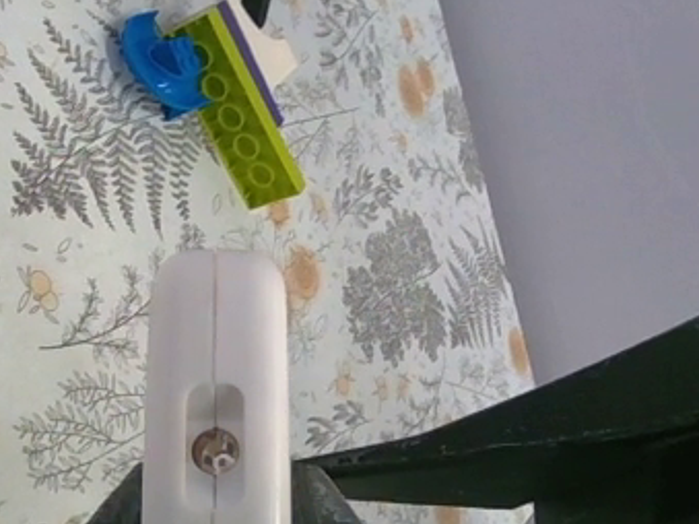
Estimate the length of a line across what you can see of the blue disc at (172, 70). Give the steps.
Physical span ≈ 5.0 cm
Edge pixels: (128, 18), (202, 106)
Apparent span = sqrt((202 - 128)^2 + (106 - 18)^2) = 115 px
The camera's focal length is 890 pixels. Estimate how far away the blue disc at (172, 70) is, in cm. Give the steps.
Distance from the camera = focal length * physical span / apparent span = 890 * 5.0 / 115 = 38.7 cm
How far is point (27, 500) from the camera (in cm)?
31.4
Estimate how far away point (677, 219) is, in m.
0.705
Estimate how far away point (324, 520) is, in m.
0.119
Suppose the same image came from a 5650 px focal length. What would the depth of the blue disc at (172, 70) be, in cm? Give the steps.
Distance from the camera = focal length * physical span / apparent span = 5650 * 5.0 / 115 = 245.7 cm
